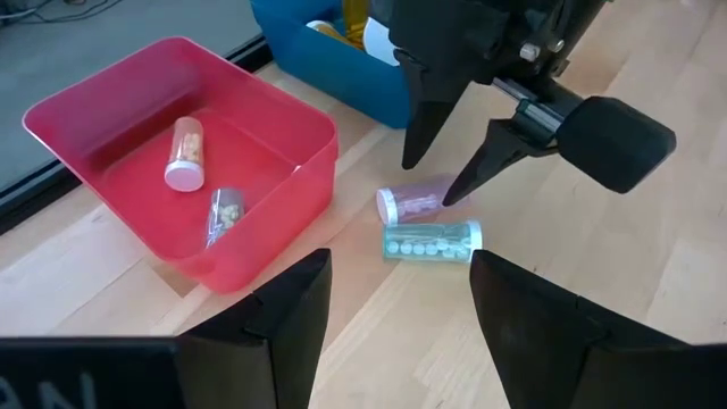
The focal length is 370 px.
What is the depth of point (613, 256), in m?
0.252
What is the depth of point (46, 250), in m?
0.260
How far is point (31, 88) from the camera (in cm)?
165.9
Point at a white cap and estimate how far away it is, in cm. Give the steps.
Position in the image: (184, 177)
Edge pixels: (165, 176), (203, 176)
Apparent span = 203 - 165 = 38 px
True span ≈ 2.7 cm
Depth = focal length * true span / apparent span = 370 * 2.7 / 38 = 26.3 cm
